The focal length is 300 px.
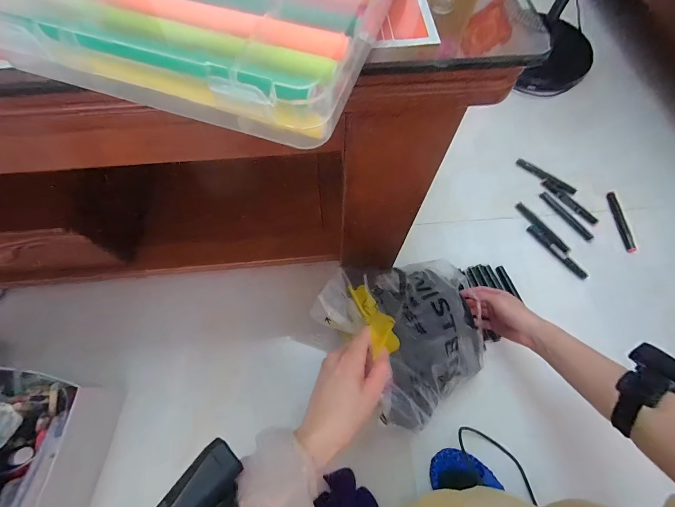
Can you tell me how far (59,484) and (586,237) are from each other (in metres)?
1.05

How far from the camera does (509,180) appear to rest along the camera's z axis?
72.7 cm

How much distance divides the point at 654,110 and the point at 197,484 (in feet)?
4.09

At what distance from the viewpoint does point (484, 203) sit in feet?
2.40

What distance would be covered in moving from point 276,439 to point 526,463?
0.49 m

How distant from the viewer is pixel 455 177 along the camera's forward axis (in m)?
0.74

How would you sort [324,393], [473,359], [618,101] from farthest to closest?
1. [618,101]
2. [473,359]
3. [324,393]

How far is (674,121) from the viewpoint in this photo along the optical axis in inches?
33.03

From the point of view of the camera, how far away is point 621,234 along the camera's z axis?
0.70 meters

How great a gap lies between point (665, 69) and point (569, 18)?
0.30 m

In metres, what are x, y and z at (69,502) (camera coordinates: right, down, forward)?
(-0.398, 0.370, 0.450)

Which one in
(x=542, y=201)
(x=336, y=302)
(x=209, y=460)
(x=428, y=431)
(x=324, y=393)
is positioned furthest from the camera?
(x=542, y=201)

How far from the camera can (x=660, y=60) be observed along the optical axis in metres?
0.83

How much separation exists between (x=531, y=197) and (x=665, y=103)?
1.836 feet

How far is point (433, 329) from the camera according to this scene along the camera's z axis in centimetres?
42.0

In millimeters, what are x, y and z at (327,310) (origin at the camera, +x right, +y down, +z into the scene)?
(-13, 74, 397)

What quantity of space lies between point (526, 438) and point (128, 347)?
76.3cm

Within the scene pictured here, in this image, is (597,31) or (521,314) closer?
(521,314)

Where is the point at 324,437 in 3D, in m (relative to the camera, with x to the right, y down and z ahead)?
(-0.012, 0.171, 0.282)

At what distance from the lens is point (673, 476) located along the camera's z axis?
0.32 meters

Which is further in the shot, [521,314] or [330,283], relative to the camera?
[521,314]

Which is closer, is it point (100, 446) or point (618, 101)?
point (100, 446)

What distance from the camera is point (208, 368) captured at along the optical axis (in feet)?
2.05
